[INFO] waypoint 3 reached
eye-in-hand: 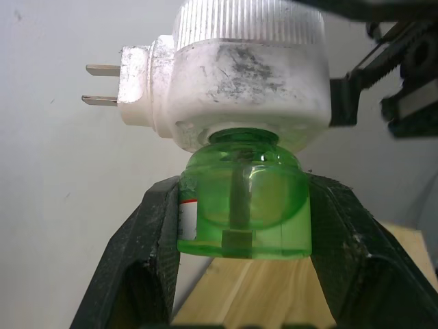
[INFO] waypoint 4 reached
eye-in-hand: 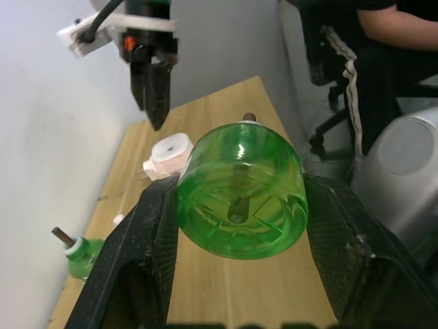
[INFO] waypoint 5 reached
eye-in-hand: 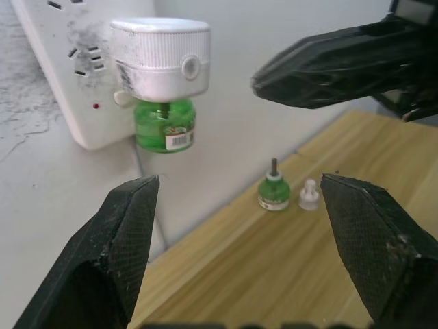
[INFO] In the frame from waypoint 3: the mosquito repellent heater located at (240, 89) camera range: 6.5 centimetres.
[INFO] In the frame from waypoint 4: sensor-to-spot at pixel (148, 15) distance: 23.9 centimetres.
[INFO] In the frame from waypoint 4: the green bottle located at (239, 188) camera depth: 8.2 centimetres.
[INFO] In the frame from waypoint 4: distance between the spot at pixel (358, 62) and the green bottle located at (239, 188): 81.5 centimetres.
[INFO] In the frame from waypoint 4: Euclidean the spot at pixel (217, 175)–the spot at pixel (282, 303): 16.2 centimetres.
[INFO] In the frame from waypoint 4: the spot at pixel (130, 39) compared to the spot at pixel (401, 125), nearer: The spot at pixel (130, 39).
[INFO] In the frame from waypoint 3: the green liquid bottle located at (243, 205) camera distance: 7.2 centimetres.
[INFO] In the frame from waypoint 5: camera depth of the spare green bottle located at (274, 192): 36.9 centimetres.
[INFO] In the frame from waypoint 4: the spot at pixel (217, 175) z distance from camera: 8.0 centimetres.
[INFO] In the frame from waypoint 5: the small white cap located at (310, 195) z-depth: 36.7 centimetres.
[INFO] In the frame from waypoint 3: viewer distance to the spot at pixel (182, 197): 8.3 centimetres.
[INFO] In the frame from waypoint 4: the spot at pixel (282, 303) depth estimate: 19.8 centimetres.
